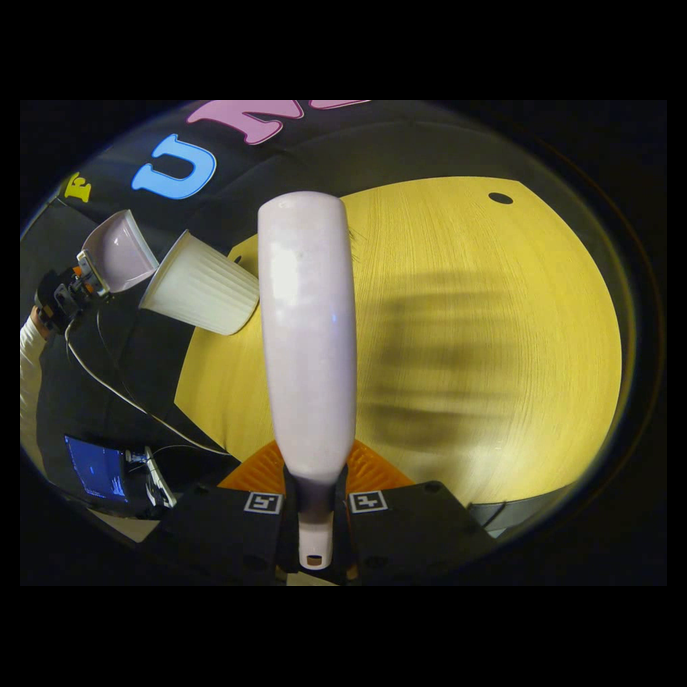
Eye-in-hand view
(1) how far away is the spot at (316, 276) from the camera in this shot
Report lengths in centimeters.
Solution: It's 7.3 cm away.
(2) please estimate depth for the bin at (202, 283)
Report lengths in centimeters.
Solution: Depth: 34.4 cm.
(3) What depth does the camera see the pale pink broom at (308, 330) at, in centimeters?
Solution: Around 7.5 cm.
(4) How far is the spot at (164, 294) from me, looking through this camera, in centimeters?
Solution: The spot at (164, 294) sits about 29.8 cm away.
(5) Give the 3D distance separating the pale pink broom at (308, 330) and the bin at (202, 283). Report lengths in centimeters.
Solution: Roughly 39.6 cm in a straight line.
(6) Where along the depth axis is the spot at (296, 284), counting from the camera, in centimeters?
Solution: The spot at (296, 284) sits about 7.3 cm away.
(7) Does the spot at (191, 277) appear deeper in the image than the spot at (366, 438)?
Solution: Yes
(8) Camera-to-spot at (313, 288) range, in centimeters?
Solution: It's about 7.3 cm away.
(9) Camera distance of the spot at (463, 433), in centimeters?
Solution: 17.6 cm, roughly.
